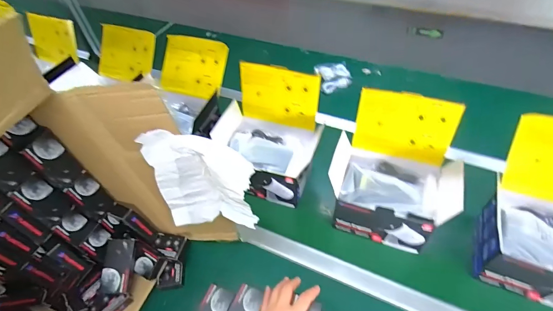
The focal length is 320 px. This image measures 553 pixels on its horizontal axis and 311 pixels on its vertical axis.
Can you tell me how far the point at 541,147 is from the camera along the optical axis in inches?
25.19

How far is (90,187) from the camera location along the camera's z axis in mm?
614

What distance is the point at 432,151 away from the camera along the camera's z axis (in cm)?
70.7

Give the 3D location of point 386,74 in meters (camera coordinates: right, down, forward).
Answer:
(0.378, -0.277, 1.096)

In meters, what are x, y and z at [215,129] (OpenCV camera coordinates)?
(-0.145, -0.062, 0.753)

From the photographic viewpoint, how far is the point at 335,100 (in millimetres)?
1080

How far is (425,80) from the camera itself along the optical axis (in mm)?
1059

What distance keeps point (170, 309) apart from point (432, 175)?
77.5 cm

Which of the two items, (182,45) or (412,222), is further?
(182,45)

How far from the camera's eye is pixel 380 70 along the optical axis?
1.14 meters

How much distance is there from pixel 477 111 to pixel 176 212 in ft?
3.40

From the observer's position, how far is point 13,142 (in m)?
0.50

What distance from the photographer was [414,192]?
705mm

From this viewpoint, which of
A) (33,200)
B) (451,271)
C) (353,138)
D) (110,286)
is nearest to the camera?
(33,200)

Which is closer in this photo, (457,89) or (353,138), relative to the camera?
(353,138)

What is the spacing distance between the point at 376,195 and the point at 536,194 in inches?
12.43

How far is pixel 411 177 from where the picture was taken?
74.2 centimetres

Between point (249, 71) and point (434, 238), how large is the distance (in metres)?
0.66

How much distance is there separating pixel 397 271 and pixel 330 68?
0.69 m

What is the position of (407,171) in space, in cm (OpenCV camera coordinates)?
(30.7, 3.8, 75.1)

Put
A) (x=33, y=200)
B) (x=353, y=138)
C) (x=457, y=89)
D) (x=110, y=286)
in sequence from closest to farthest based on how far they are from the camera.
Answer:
(x=33, y=200), (x=110, y=286), (x=353, y=138), (x=457, y=89)

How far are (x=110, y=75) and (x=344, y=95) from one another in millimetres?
759
